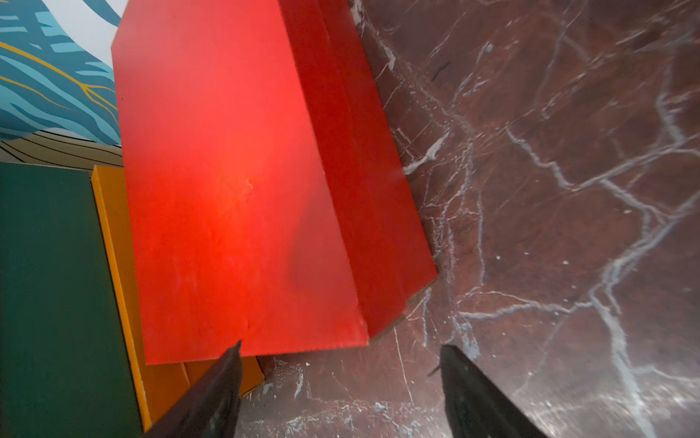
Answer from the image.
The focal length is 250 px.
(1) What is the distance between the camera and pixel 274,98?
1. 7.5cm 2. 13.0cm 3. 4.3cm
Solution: 2
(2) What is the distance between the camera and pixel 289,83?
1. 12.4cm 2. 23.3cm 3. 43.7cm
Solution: 1
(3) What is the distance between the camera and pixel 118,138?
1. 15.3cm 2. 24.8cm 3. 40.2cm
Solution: 3
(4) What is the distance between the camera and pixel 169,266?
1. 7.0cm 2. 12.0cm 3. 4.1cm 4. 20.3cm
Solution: 4
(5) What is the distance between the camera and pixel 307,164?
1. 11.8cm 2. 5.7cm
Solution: 1
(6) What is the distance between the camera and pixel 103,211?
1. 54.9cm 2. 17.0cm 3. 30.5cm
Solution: 3
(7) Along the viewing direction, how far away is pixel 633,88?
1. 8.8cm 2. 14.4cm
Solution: 2
